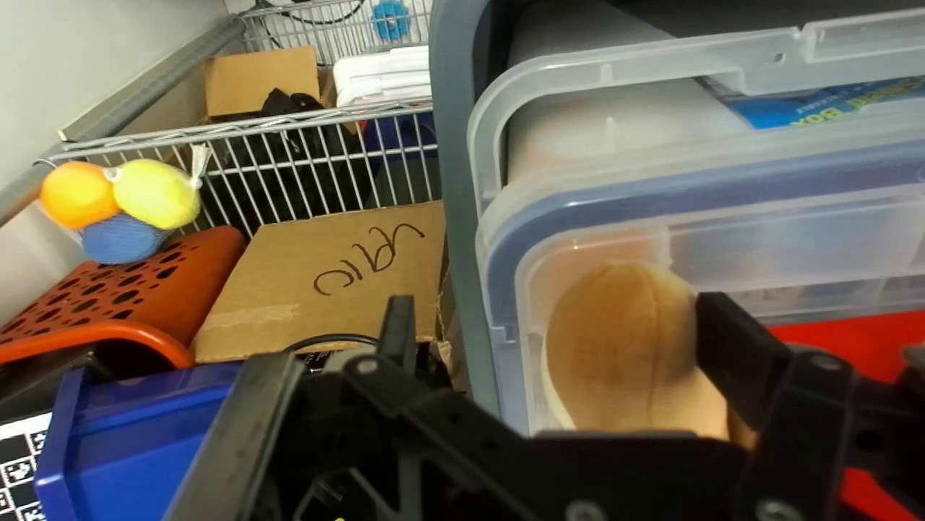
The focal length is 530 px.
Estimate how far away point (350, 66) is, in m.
0.918
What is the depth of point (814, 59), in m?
0.211
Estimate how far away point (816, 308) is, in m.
0.205
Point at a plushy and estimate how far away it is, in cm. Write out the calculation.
Position in the image: (75, 196)
Opposite edges: (43, 207), (109, 182)
Apparent size = sqrt((109 - 43)^2 + (207 - 182)^2) = 71 px
Physical size ≈ 7.5 cm
Distance = focal length * physical size / apparent size = 530 * 7.5 / 71 = 56.0 cm
